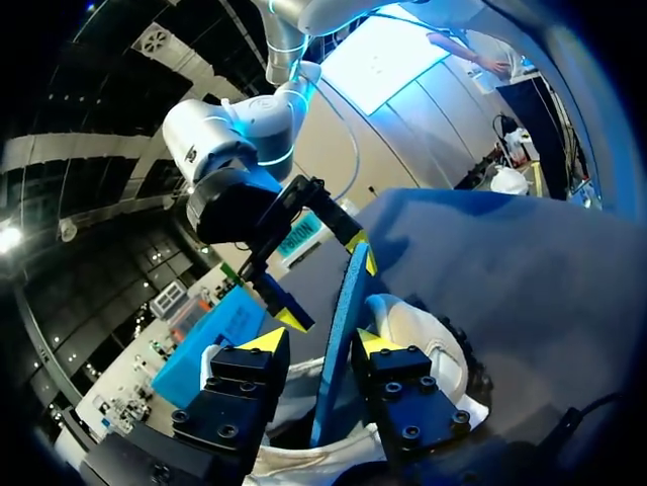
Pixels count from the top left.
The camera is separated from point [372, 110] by 1.51 m.
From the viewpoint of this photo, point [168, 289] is 2.54 m away.
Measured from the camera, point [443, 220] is 0.35 m away.
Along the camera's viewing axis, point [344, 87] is 1.48 m out.
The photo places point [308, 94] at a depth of 0.46 m.
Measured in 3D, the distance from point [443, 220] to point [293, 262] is 1.54 m.
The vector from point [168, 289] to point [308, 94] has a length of 3.23 m.
